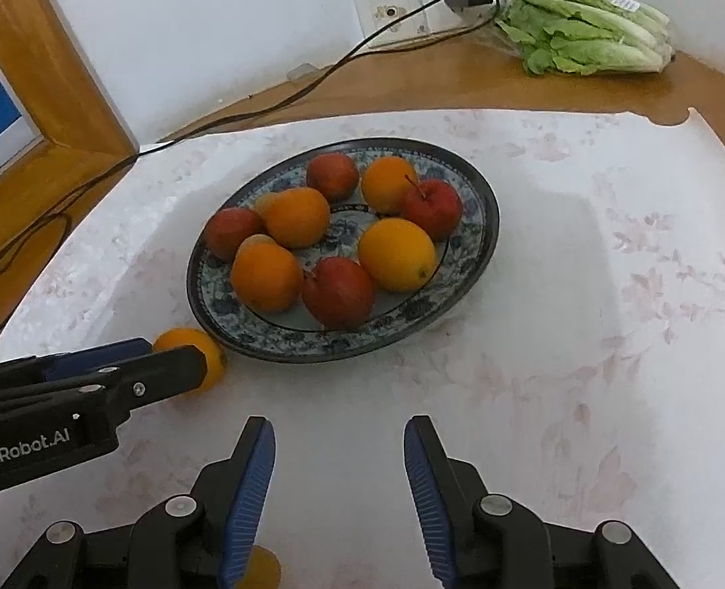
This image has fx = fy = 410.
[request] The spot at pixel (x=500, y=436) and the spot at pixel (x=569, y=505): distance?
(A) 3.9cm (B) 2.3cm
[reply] (A) 3.9cm
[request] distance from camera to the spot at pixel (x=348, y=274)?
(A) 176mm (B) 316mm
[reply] (A) 176mm
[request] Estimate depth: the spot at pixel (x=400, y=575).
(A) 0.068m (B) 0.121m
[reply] (B) 0.121m
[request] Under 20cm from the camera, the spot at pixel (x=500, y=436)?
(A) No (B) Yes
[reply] (B) Yes
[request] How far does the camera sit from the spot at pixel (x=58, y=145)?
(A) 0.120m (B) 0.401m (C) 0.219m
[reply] (B) 0.401m
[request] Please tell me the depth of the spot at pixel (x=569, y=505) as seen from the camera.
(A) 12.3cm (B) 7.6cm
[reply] (A) 12.3cm
